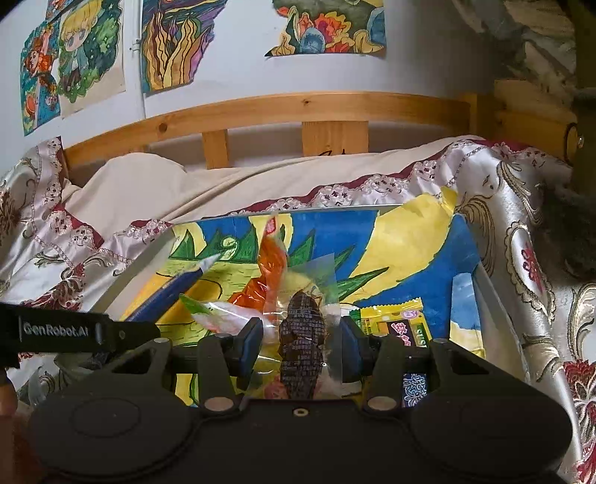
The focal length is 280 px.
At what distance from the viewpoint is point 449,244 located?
0.758 feet

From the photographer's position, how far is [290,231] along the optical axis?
1.041 feet

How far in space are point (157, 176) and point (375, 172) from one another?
367mm

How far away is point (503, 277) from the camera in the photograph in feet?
0.545

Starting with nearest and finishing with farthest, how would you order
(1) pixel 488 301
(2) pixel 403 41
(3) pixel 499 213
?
(1) pixel 488 301 < (3) pixel 499 213 < (2) pixel 403 41

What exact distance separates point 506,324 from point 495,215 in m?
0.102

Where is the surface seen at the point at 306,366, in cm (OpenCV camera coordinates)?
(0.2, 4.9, 11.9)

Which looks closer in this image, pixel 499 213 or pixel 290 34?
pixel 499 213

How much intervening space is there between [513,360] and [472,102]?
18.73 inches

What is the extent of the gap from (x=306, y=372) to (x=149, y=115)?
2.068ft

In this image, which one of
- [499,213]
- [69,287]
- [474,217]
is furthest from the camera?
[69,287]

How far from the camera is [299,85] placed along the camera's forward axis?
467 mm

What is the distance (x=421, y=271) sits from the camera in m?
0.238

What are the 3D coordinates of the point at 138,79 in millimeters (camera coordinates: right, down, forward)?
(-366, -399, 451)

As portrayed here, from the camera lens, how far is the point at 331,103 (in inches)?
16.79

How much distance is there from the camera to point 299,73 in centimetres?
45.4

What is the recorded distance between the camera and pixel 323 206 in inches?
13.50

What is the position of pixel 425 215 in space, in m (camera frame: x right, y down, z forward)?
(0.129, -0.043, 0.267)

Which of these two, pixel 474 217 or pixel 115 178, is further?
pixel 115 178

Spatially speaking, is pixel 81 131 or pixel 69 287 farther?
pixel 81 131

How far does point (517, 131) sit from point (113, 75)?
0.843 metres

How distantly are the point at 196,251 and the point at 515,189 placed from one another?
1.180 feet

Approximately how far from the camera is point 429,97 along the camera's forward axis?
406mm
